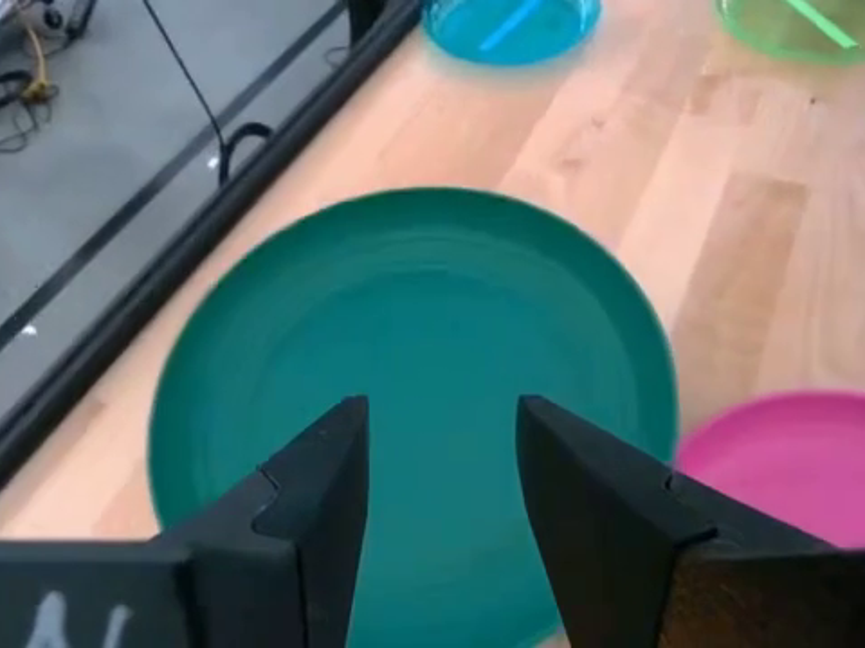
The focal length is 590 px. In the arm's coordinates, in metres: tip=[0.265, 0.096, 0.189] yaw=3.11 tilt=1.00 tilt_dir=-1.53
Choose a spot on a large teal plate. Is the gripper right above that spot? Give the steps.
Large teal plate: at (420, 342)
Going straight down, the gripper lands at: (456, 616)
Error right in the image ≈ -0.012 m
Error up in the image ≈ 0.145 m
Image right, in the arm's axes = (cos(yaw), sin(yaw)) = (cos(3.11), sin(3.11)) = (-1.000, 0.032)
Image up, in the arm's axes = (-sin(yaw), cos(yaw)) = (-0.032, -1.000)
Move = error right * image right + error up * image up = -0.012 * (-1.000, 0.032) + 0.145 * (-0.032, -1.000) = (0.007, -0.145) m
Target = tip + move = (0.265, 0.096) + (0.007, -0.145) = (0.272, -0.049) m
Length of the move = sqrt(0.007^2 + (-0.145)^2) = 0.145 m
Lined up (within 0.02 m)? 0.145 >= 0.02, so no
